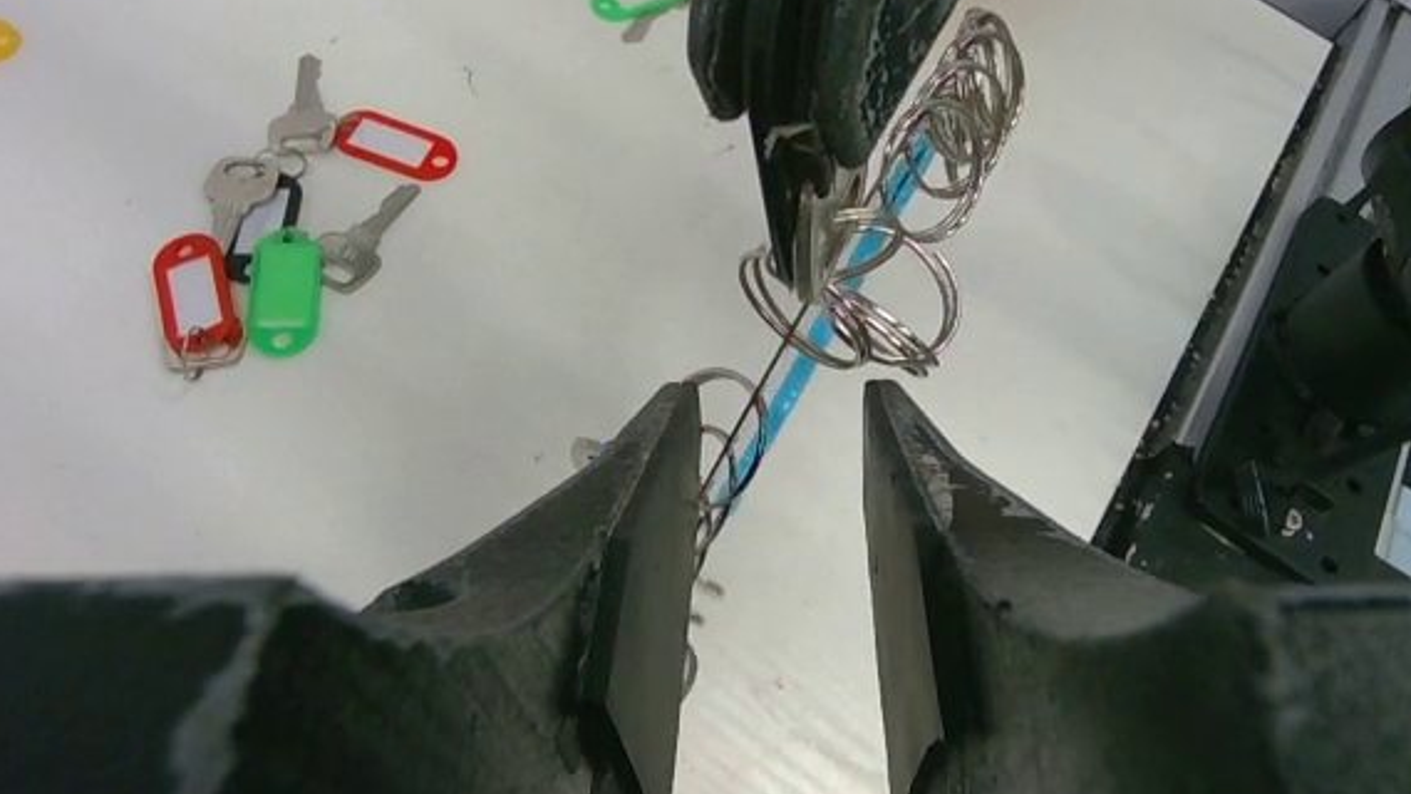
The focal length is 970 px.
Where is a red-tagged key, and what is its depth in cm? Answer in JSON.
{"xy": [378, 140], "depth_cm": 37.8}
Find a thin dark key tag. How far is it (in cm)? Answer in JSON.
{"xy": [278, 214], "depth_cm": 35.1}
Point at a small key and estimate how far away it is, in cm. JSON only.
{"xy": [308, 127], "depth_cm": 37.3}
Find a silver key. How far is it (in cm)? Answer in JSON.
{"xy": [350, 254], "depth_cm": 34.7}
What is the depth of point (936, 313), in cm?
39.3
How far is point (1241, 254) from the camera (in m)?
0.452
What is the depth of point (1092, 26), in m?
0.519
